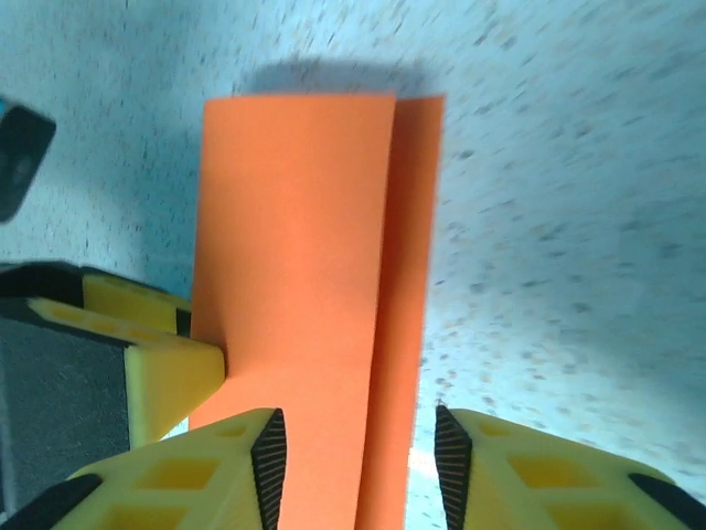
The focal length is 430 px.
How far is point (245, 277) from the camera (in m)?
0.154
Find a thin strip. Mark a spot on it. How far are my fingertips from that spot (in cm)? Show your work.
Where the fingertips would meet: at (361, 430), depth ≈ 9.3 cm
Thin strip: at (417, 254), depth ≈ 13.6 cm
Forward = object depth − fingertip depth = 13.6 − 9.3 = 4.3 cm
Right of the fingertips ≈ 1.8 cm
Down from the fingertips ≈ -3.9 cm
Straight-line distance = √(forward² + right² + down²) = √(4.3² + 1.8² + (-3.9)²) = 6.1 cm
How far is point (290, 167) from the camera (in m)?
0.144
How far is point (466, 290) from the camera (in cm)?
12.8
